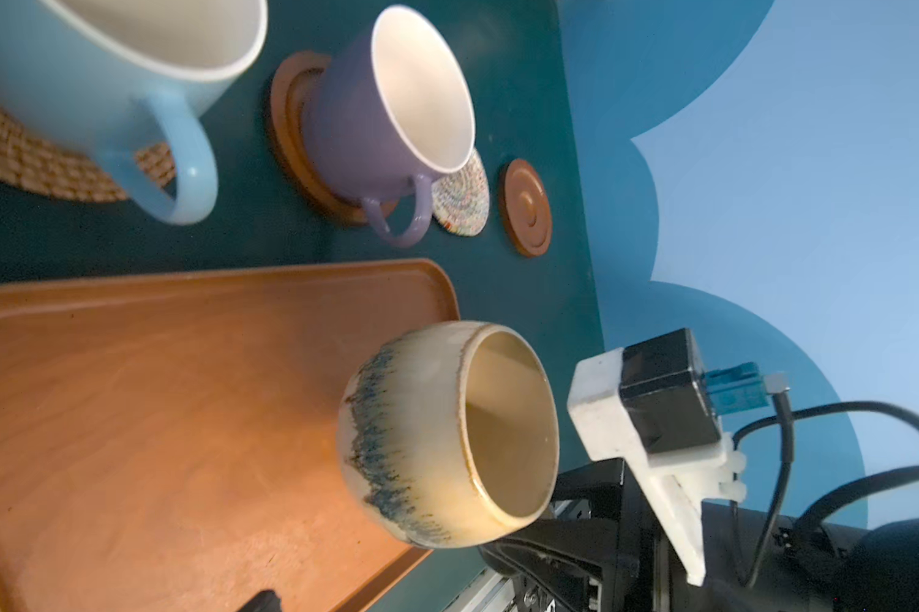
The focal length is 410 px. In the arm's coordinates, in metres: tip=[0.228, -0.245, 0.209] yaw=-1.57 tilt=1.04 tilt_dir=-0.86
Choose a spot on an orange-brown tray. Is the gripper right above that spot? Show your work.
Orange-brown tray: pixel (124, 411)
Where the gripper would land: (182, 505)
Gap right in the picture ≈ -0.027 m
Gap up in the picture ≈ 0.045 m
Picture right, in the arm's axes = (cos(yaw), sin(yaw)) = (cos(-1.57), sin(-1.57)) = (0.001, -1.000)
Picture up, in the arm's axes = (-sin(yaw), cos(yaw)) = (1.000, 0.001)
Move = gap right · picture right + gap up · picture up = -0.027 · (0.001, -1.000) + 0.045 · (1.000, 0.001) = (0.045, 0.027) m
Target = tip + move = (0.228, -0.245) + (0.045, 0.027) = (0.273, -0.218) m
Length of the move = √(0.045² + 0.027²) = 0.052 m
Lined up (within 0.02 m)? 0.052 ≥ 0.02, so no
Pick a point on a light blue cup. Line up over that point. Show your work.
Light blue cup: pixel (103, 49)
Where the gripper would land: (182, 505)
Gap right in the picture ≈ -0.060 m
Gap up in the picture ≈ 0.140 m
Picture right, in the arm's axes = (cos(yaw), sin(yaw)) = (cos(-1.57), sin(-1.57)) = (0.001, -1.000)
Picture up, in the arm's axes = (-sin(yaw), cos(yaw)) = (1.000, 0.001)
Move = gap right · picture right + gap up · picture up = -0.060 · (0.001, -1.000) + 0.140 · (1.000, 0.001) = (0.140, 0.060) m
Target = tip + move = (0.228, -0.245) + (0.140, 0.060) = (0.368, -0.185) m
Length of the move = √(0.140² + 0.060²) = 0.152 m
Lined up before the move (within 0.02 m)? 0.152 ≥ 0.02, so no
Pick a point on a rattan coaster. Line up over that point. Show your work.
Rattan coaster: pixel (26, 161)
Where the gripper would land: (182, 505)
Gap right in the picture ≈ -0.067 m
Gap up in the picture ≈ 0.142 m
Picture right, in the arm's axes = (cos(yaw), sin(yaw)) = (cos(-1.57), sin(-1.57)) = (0.001, -1.000)
Picture up, in the arm's axes = (-sin(yaw), cos(yaw)) = (1.000, 0.001)
Move = gap right · picture right + gap up · picture up = -0.067 · (0.001, -1.000) + 0.142 · (1.000, 0.001) = (0.142, 0.067) m
Target = tip + move = (0.228, -0.245) + (0.142, 0.067) = (0.370, -0.178) m
Length of the move = √(0.142² + 0.067²) = 0.157 m
Lined up before the move (within 0.02 m)? 0.157 ≥ 0.02, so no
